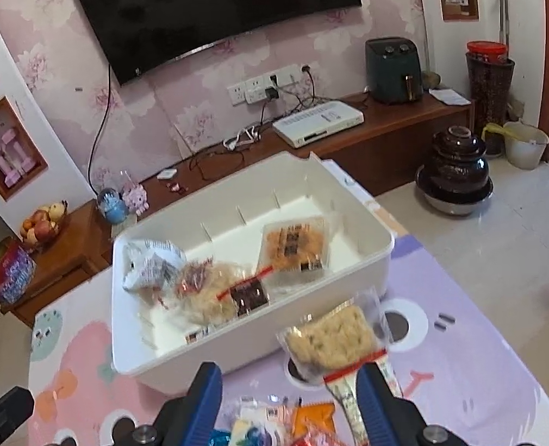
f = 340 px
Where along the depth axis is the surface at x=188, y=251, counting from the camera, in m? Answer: Depth: 0.504 m.
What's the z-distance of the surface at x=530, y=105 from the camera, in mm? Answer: About 1327 mm.
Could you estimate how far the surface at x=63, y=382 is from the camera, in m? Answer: 0.390 m from the camera.
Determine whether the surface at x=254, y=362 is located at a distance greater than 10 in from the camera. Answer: yes
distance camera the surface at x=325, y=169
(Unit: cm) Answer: Close to 42.0 cm.
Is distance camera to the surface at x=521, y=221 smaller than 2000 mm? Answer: yes
